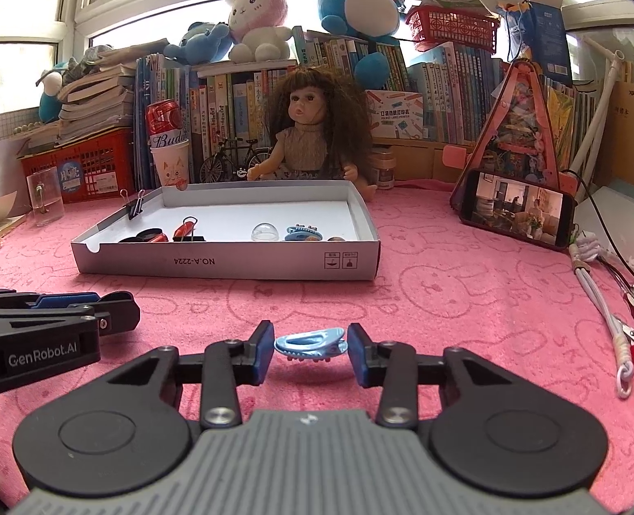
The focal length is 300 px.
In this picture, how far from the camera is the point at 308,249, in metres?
0.238 m
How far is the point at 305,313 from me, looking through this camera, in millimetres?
217 mm
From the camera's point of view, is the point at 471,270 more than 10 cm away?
Yes
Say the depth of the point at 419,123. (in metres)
0.545 m
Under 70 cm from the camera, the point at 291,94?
Yes
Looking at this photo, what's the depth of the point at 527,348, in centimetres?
16.9 cm
